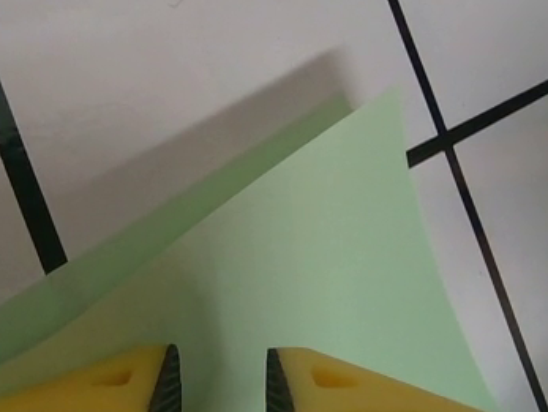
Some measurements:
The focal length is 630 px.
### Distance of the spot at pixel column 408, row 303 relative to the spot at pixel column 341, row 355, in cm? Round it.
About 2cm

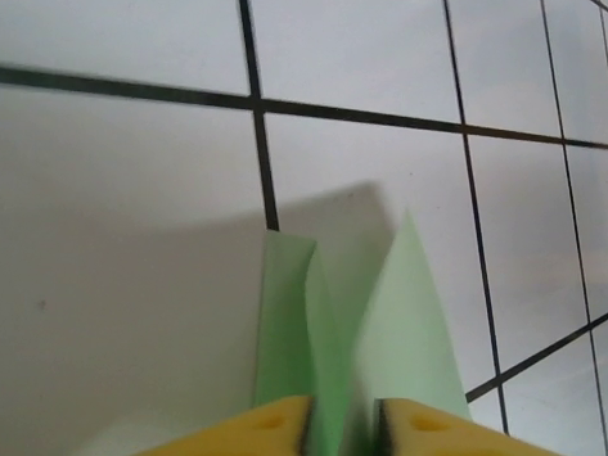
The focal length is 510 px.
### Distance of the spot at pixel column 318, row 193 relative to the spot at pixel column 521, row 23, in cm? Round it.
About 17cm

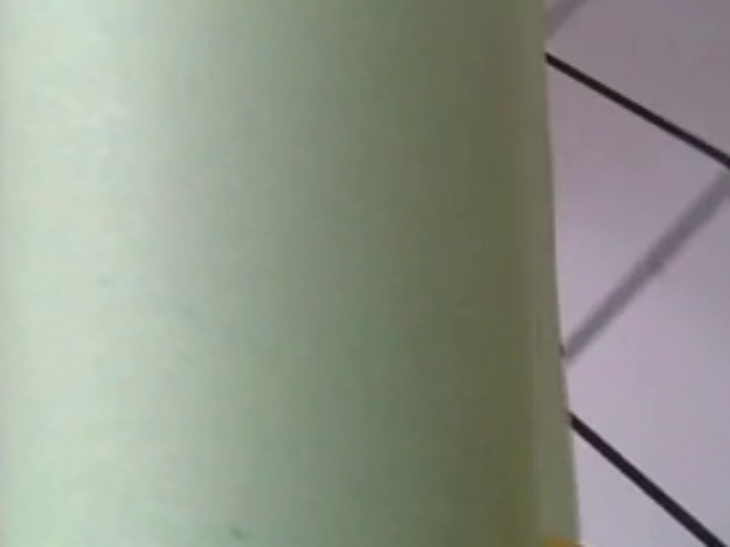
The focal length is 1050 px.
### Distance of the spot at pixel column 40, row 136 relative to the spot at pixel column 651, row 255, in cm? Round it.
About 32cm

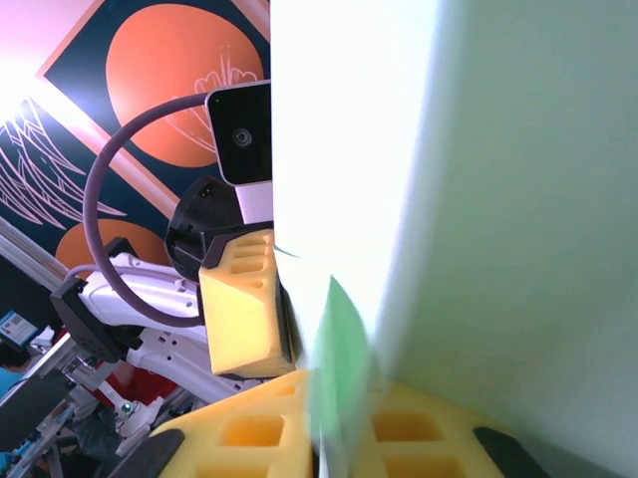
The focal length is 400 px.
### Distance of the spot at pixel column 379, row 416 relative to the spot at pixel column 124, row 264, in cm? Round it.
About 38cm

